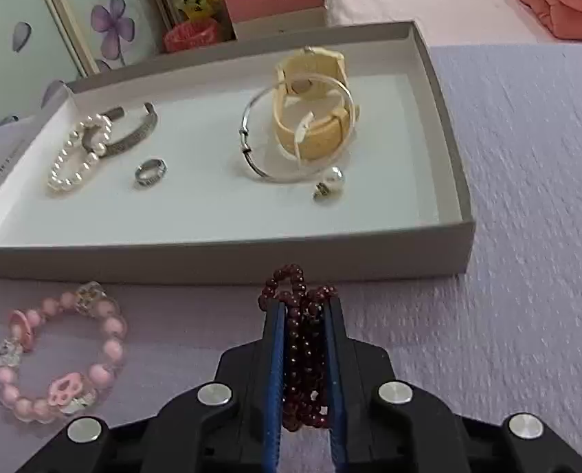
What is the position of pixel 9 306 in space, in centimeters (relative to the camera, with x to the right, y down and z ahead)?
(-17.9, 4.8, 22.5)

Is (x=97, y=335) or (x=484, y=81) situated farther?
(x=484, y=81)

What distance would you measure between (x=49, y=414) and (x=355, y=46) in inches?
12.44

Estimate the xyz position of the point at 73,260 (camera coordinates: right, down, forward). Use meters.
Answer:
(-0.113, 0.014, 0.201)

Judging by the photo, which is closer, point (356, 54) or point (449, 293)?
point (449, 293)

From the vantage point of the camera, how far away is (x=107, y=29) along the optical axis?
1.496m

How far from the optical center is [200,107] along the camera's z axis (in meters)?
0.317

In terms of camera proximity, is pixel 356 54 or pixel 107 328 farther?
pixel 356 54

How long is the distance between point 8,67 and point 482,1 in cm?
146.8

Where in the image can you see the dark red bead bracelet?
[304, 355]

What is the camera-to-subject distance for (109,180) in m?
0.283

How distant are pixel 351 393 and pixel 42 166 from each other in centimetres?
34.6

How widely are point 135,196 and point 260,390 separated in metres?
0.215

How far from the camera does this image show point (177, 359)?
182 mm

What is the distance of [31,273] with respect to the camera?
223 millimetres

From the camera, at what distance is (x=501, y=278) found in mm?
171

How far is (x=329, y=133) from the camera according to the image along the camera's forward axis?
23.4cm

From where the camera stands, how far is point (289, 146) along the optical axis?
0.241m
